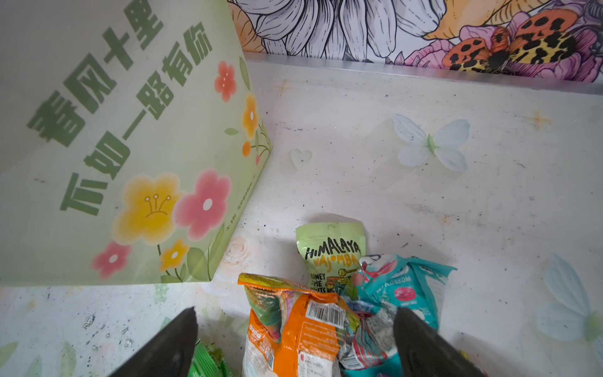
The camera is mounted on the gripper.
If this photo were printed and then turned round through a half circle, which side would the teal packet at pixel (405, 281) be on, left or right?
left
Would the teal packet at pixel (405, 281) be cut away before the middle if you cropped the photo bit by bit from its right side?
yes
